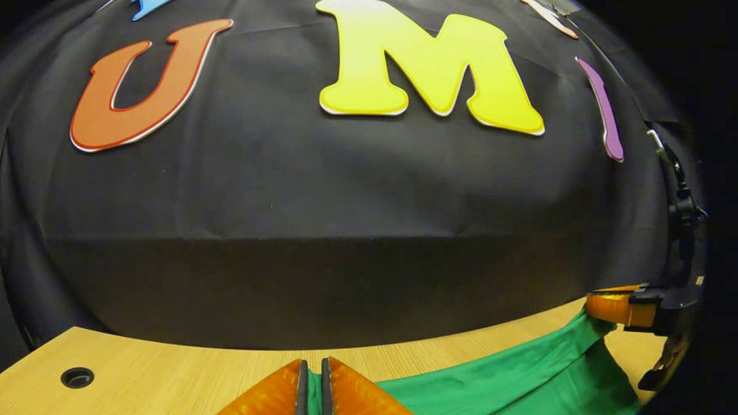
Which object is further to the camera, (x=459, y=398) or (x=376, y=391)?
(x=459, y=398)

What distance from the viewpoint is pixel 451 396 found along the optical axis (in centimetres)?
20.2

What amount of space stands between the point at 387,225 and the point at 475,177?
0.444 feet

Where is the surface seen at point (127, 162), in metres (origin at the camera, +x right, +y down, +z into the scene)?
(-0.304, -0.088, 0.242)

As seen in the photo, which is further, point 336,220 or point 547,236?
point 547,236

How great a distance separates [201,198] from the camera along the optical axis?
26.1 cm

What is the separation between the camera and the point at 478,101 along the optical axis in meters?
0.330

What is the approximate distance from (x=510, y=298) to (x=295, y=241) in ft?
1.065

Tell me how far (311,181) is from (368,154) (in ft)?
0.239

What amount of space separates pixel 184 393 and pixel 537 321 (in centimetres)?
52.2

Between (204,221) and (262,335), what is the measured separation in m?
0.174

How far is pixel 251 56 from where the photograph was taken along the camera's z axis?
11.53 inches

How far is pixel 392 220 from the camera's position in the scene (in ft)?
0.980

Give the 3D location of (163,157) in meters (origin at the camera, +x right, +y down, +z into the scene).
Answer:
(-0.244, -0.084, 0.254)

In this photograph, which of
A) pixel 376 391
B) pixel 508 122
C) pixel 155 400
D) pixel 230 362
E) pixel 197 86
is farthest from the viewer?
pixel 508 122

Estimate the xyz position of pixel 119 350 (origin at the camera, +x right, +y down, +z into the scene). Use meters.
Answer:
(-0.325, 0.202, 0.185)

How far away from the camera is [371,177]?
0.298 meters

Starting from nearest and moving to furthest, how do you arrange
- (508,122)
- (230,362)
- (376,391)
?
(376,391) < (230,362) < (508,122)

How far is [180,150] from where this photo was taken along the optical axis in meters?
0.260

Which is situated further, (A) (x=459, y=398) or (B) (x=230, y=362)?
(B) (x=230, y=362)

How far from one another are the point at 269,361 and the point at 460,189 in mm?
331

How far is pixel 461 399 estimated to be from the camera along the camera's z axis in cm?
19.6

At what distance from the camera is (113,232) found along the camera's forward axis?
229 millimetres
